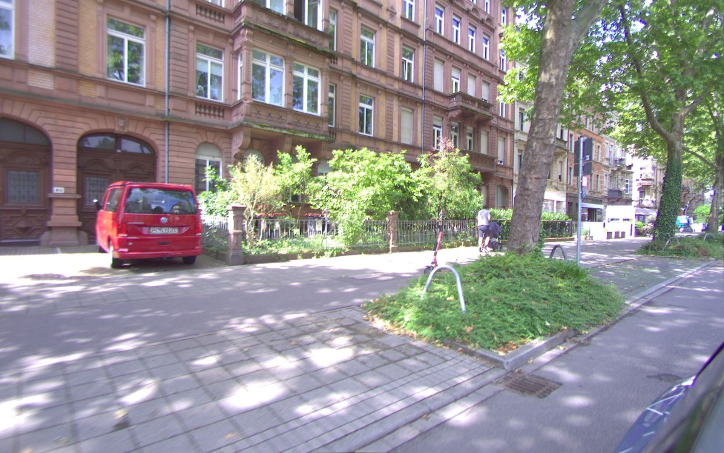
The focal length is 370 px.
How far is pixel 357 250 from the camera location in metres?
12.5

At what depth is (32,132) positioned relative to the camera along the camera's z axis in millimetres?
12154

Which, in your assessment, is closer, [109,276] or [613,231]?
[109,276]

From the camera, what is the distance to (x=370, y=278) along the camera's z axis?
8.19 metres

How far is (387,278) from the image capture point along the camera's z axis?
8.23 m

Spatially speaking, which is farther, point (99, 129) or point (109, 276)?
point (99, 129)

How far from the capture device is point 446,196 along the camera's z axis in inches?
680

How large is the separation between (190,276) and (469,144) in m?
23.9

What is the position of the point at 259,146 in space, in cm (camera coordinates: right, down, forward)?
(-427, -319, 1641)

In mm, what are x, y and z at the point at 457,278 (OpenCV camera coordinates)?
(1673, 898, 6261)

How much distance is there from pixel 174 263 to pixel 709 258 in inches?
787

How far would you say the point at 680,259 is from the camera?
47.9 ft

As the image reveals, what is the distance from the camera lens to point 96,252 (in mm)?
10599

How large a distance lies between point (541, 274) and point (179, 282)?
21.0 ft

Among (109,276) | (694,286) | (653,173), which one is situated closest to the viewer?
(109,276)

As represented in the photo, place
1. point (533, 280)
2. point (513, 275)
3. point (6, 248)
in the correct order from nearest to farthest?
point (533, 280), point (513, 275), point (6, 248)

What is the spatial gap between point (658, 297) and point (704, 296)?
3.45 ft

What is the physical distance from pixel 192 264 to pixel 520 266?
745 cm

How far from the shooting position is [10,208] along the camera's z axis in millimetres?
11822

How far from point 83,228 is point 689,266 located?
821 inches

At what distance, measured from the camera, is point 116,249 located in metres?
8.03

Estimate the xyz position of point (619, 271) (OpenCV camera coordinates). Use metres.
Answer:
(7.47, 1.35, 10.67)

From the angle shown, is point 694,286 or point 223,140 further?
point 223,140
